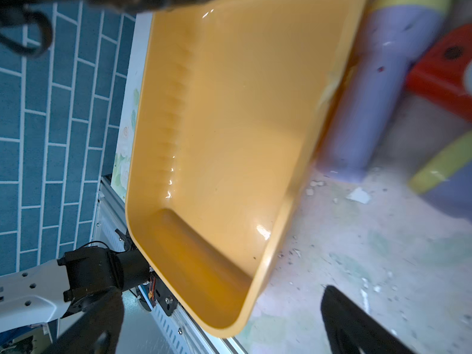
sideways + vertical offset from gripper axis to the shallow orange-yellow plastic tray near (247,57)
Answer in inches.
1.4 in to the right, then 4.1 in up
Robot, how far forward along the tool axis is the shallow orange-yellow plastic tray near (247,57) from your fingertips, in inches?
9.0 in
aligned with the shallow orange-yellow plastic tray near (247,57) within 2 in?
no
